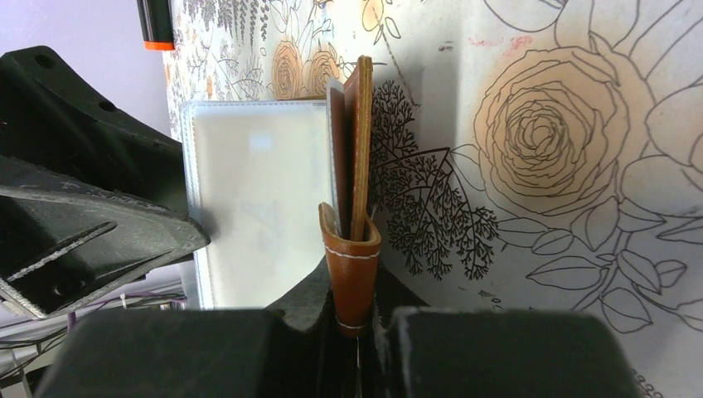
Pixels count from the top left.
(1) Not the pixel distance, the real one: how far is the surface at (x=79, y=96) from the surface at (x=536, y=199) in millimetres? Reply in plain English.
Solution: The surface at (x=79, y=96) and the surface at (x=536, y=199) are 203 mm apart.
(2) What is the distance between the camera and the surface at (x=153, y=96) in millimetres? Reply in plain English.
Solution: The surface at (x=153, y=96) sits 633 mm from the camera.
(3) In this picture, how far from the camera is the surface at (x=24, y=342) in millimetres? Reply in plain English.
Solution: As far as I can tell, the surface at (x=24, y=342) is 616 mm from the camera.
